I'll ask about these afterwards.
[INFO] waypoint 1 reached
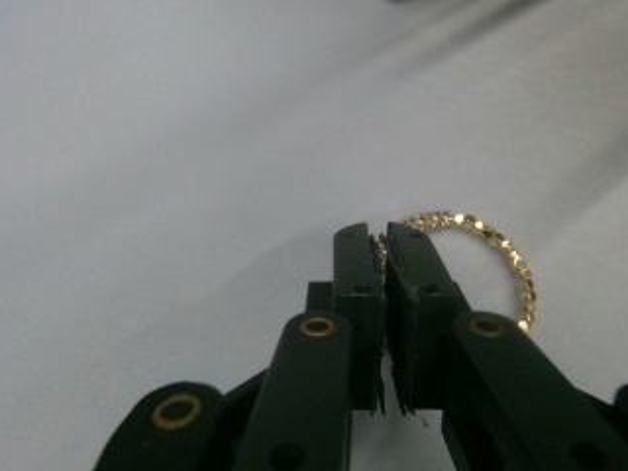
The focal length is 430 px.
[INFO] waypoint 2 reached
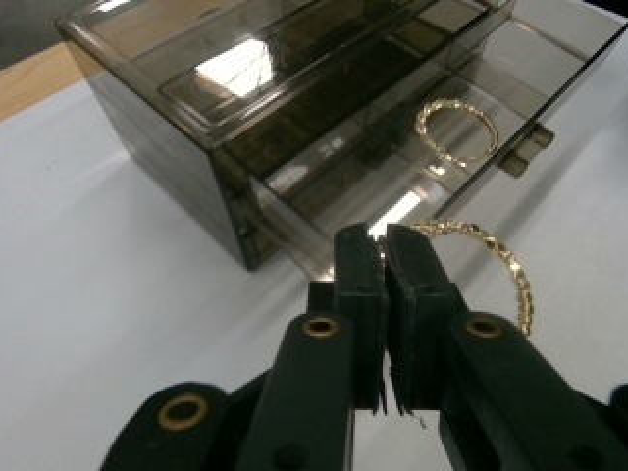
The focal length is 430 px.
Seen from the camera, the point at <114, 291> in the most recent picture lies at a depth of 25.5 centimeters.
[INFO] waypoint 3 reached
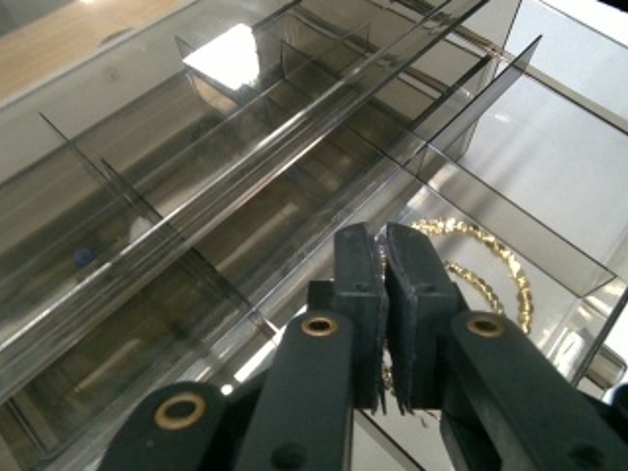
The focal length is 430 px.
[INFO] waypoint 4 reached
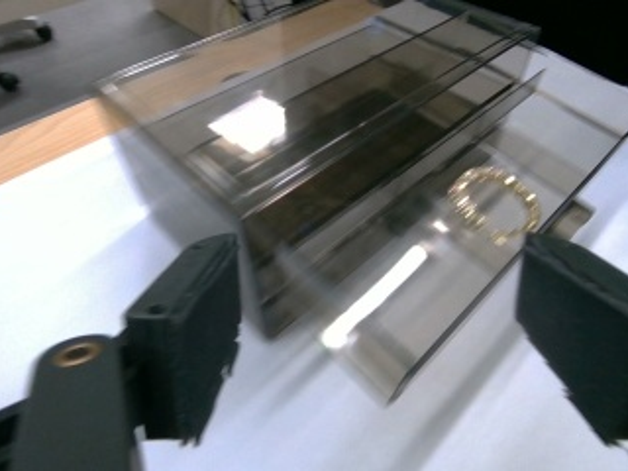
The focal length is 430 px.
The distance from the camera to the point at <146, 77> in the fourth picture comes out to 22.5 centimeters.
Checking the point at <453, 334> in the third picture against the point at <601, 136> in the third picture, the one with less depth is the point at <453, 334> in the third picture.
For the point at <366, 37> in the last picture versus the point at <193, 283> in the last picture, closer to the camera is the point at <193, 283> in the last picture.
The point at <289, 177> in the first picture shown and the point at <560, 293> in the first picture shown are 8.3 centimeters apart.
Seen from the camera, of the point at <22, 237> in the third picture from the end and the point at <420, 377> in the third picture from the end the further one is the point at <22, 237> in the third picture from the end.
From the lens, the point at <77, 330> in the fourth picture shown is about 25.0 centimeters away.
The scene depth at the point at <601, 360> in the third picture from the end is 22.4 centimeters.
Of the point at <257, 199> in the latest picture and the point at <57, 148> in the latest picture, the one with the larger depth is the point at <57, 148> in the latest picture.
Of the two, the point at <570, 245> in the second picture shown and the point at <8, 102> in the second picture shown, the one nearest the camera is the point at <570, 245> in the second picture shown.
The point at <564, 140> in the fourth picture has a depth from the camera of 35.4 centimeters.
